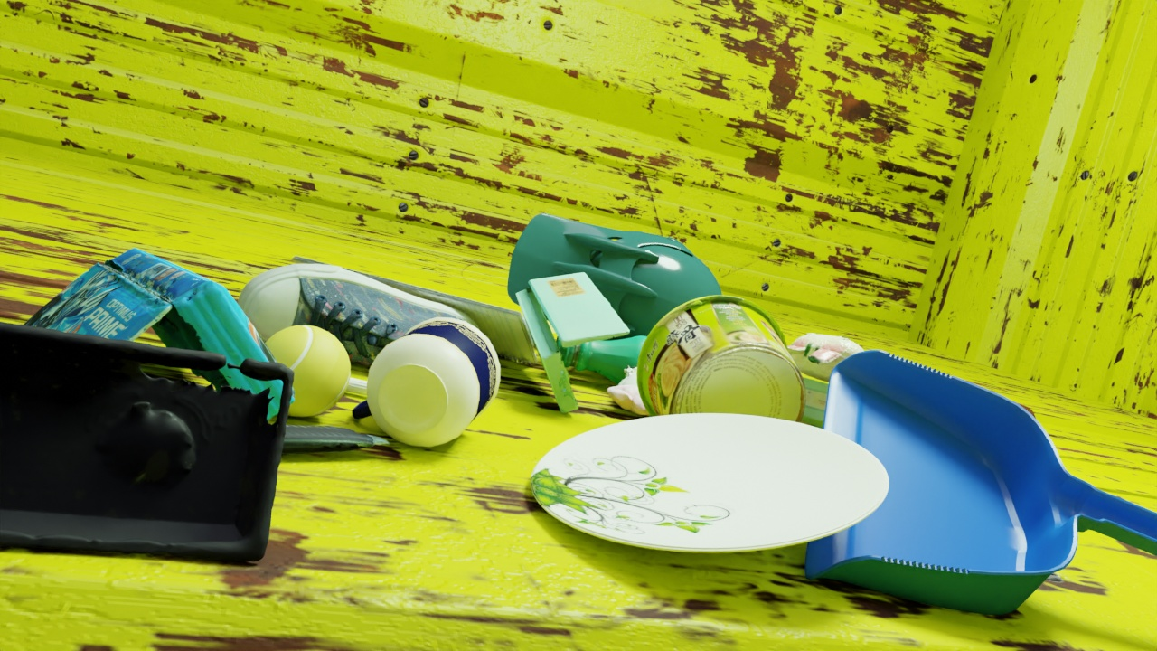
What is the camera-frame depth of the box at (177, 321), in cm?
55.1
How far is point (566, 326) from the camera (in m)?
0.81
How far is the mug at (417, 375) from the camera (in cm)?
60.3
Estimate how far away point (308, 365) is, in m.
0.56
